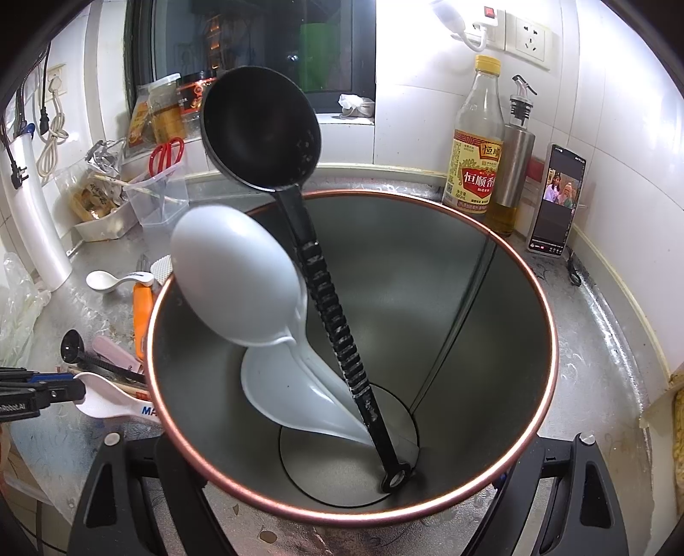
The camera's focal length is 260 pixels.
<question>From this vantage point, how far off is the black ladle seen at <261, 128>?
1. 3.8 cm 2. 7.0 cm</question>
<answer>2. 7.0 cm</answer>
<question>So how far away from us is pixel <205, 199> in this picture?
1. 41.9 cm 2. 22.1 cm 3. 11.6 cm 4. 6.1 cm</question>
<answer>1. 41.9 cm</answer>
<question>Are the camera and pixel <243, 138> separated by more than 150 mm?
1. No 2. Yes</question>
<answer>1. No</answer>
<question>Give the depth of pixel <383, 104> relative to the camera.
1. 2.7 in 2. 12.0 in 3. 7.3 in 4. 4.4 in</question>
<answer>2. 12.0 in</answer>
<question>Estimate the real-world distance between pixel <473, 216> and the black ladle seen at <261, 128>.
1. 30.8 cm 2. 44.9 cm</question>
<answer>1. 30.8 cm</answer>
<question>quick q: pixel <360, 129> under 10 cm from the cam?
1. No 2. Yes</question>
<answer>1. No</answer>
